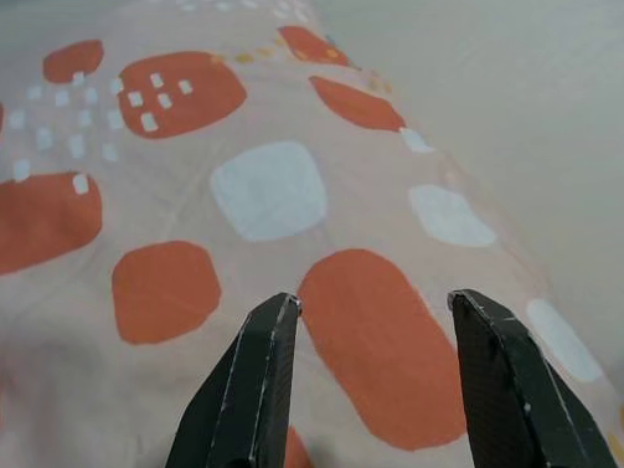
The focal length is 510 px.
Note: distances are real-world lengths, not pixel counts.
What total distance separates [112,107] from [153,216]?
0.09m

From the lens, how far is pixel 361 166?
0.780ft

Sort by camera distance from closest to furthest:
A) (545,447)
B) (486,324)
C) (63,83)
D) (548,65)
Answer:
1. (545,447)
2. (486,324)
3. (63,83)
4. (548,65)

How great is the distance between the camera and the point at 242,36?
339mm

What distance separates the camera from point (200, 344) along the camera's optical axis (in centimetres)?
17.0

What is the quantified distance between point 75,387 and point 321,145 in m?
0.14

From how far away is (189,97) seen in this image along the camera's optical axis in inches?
10.73

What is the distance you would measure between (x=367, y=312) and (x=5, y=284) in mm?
130

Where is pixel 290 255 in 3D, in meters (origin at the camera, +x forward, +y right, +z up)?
(0.195, -0.008, -0.008)

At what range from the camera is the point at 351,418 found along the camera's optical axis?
0.512ft

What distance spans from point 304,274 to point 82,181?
0.359 ft

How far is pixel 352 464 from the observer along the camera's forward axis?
0.486 feet

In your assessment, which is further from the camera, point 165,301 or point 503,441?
point 165,301

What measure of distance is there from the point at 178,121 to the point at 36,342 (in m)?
0.13

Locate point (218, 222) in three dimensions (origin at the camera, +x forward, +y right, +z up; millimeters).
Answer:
(206, -37, 4)

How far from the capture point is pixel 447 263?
0.677 ft

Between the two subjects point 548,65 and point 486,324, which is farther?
point 548,65

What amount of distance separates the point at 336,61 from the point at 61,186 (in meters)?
0.20

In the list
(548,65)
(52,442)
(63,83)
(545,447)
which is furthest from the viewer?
(548,65)

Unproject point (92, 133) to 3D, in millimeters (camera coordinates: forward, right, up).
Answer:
(253, -105, 48)

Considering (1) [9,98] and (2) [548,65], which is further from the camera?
(2) [548,65]

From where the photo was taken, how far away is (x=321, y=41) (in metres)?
0.37

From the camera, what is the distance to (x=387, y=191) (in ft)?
0.75
